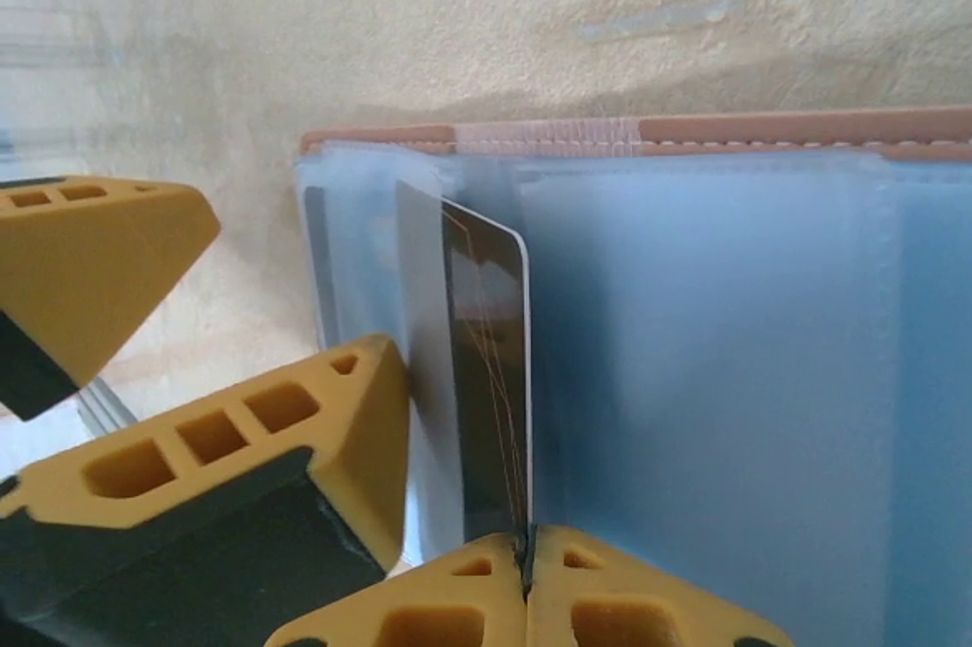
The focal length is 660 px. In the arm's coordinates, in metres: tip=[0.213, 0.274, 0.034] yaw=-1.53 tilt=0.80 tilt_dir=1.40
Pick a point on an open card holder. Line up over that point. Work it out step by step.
Open card holder: pixel (747, 398)
Spot straight below the gripper: (621, 504)
Error right in the picture: about 0.020 m
Error up in the picture: about 0.026 m
Picture right, in the arm's axes = (cos(yaw), sin(yaw)) = (cos(-1.53), sin(-1.53)) = (0.041, -0.999)
Picture up, in the arm's axes = (-sin(yaw), cos(yaw)) = (0.999, 0.041)
Move = error right * picture right + error up * picture up = 0.020 * (0.041, -0.999) + 0.026 * (0.999, 0.041) = (0.027, -0.019) m
Goal = tip + move = (0.213, 0.274) + (0.027, -0.019) = (0.240, 0.255) m
Length of the move = sqrt(0.027^2 + (-0.019)^2) = 0.033 m
Lined up to begin with (within 0.02 m)? 0.033 >= 0.02, so no
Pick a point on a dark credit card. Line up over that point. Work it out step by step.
Dark credit card: pixel (495, 364)
Spot straight below the gripper: (621, 504)
Error right in the picture: about -0.017 m
Error up in the picture: about 0.024 m
Picture right, in the arm's axes = (cos(yaw), sin(yaw)) = (cos(-1.53), sin(-1.53)) = (0.041, -0.999)
Picture up, in the arm's axes = (-sin(yaw), cos(yaw)) = (0.999, 0.041)
Move = error right * picture right + error up * picture up = -0.017 * (0.041, -0.999) + 0.024 * (0.999, 0.041) = (0.023, 0.018) m
Goal = tip + move = (0.213, 0.274) + (0.023, 0.018) = (0.236, 0.292) m
Length of the move = sqrt(0.023^2 + 0.018^2) = 0.029 m
Lined up to begin with (within 0.02 m)? 0.029 >= 0.02, so no
